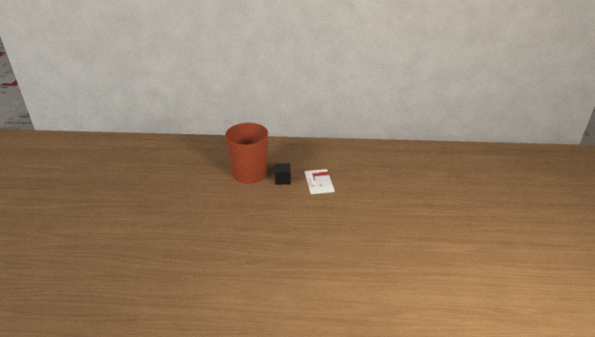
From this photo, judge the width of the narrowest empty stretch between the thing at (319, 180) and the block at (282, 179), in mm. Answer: 34 mm
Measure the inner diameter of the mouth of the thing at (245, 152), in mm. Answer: 90 mm
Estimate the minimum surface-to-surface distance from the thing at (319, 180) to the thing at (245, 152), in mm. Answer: 88 mm
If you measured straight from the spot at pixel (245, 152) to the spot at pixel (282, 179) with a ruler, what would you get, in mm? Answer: 106 mm
